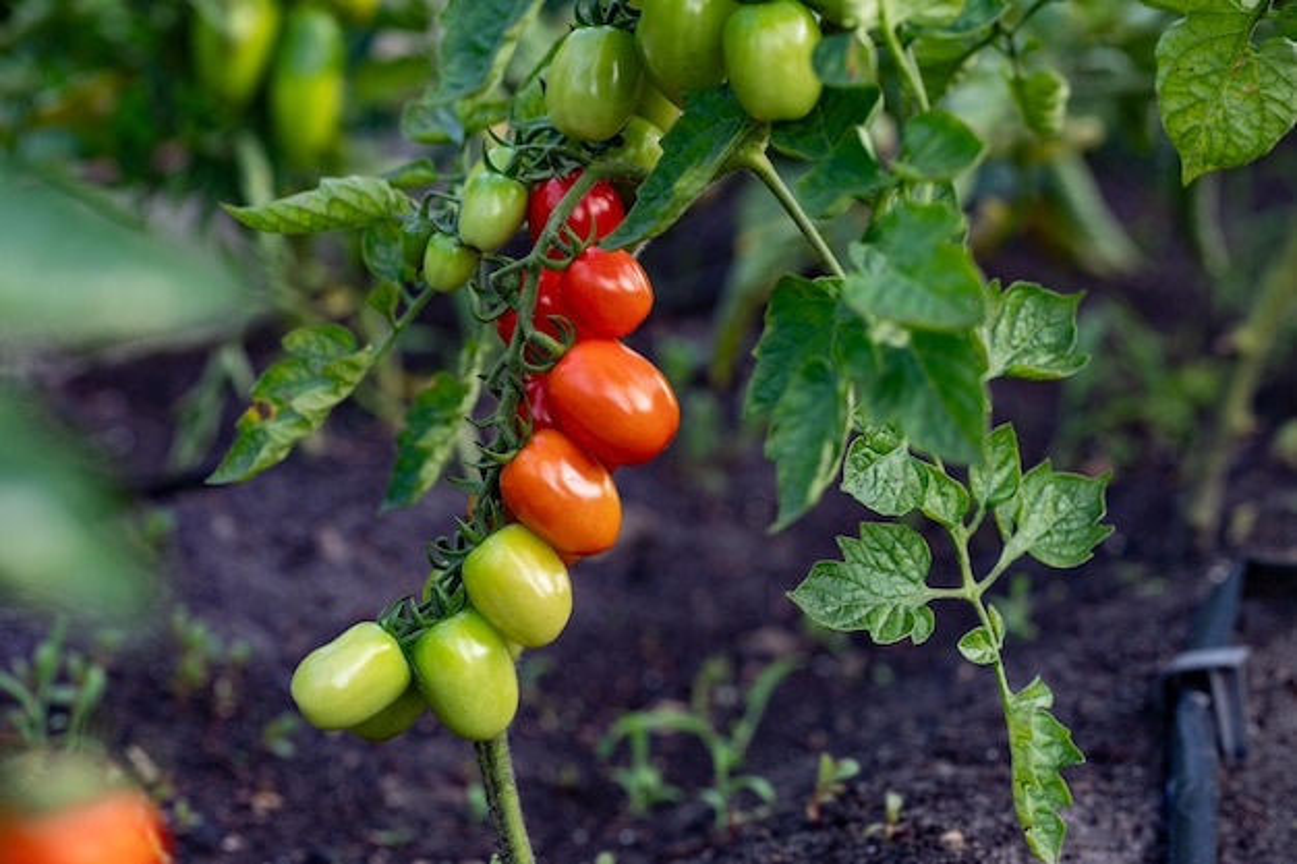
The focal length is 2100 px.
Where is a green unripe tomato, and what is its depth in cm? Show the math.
Position in the image: (467, 676)
Opposite edges: (444, 620), (492, 736)
Apparent span = √((492 - 444)² + (736 - 620)²) = 126 px
Real span ≈ 4.2 cm
Distance from the camera = focal length · real span / apparent span = 2100 · 4.2 / 126 = 70.0 cm
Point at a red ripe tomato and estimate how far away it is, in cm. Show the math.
Position in the image: (612, 402)
Opposite edges: (560, 359), (666, 444)
Apparent span = √((666 - 560)² + (444 - 359)²) = 136 px
Real span ≈ 4.6 cm
Distance from the camera = focal length · real span / apparent span = 2100 · 4.6 / 136 = 71.0 cm
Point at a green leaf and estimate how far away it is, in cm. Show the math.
Position in the image: (328, 208)
Opposite edges: (231, 214), (409, 197)
Apparent span = √((409 - 231)² + (214 - 197)²) = 179 px
Real span ≈ 6.5 cm
Distance from the camera = focal length · real span / apparent span = 2100 · 6.5 / 179 = 76.3 cm
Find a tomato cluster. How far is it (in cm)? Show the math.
Position in the image: (531, 483)
Opposite edges: (436, 715), (610, 185)
Apparent span = √((610 - 436)² + (715 - 185)²) = 558 px
Real span ≈ 19.1 cm
Distance from the camera = focal length · real span / apparent span = 2100 · 19.1 / 558 = 71.9 cm
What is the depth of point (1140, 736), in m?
0.973
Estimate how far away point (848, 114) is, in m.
0.669
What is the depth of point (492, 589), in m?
0.709
